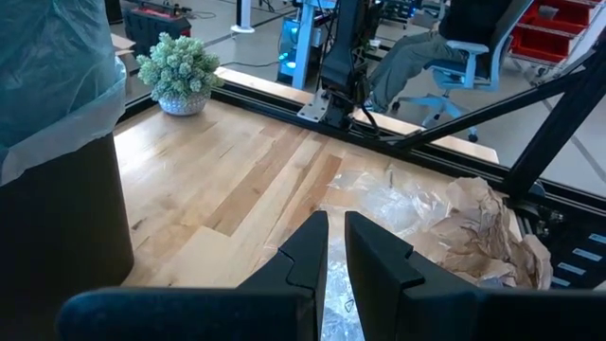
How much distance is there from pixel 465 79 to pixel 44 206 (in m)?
2.311

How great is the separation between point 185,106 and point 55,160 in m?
0.390

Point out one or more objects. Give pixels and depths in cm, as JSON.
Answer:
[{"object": "small green plant", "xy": [178, 70], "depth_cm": 54.3}]

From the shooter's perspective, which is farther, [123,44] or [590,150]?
[590,150]

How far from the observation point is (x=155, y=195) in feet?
1.451

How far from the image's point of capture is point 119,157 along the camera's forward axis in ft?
1.629

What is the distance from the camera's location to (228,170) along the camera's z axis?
1.684ft

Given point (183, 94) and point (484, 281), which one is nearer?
point (484, 281)

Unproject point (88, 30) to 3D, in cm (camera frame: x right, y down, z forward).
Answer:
(-14.6, -9.6, 20.4)

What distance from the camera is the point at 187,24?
2.377 metres

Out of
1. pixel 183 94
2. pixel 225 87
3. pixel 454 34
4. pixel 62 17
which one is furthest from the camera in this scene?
pixel 454 34

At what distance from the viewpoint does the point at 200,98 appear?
58.9 cm

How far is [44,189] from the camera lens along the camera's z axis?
21.8cm

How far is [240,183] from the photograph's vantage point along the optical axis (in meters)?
0.491

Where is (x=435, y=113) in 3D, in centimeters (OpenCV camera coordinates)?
(101.2, -46.8, 238.2)

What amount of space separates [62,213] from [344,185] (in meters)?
0.390

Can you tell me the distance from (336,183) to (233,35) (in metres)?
3.354

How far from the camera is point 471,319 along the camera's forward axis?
38 millimetres
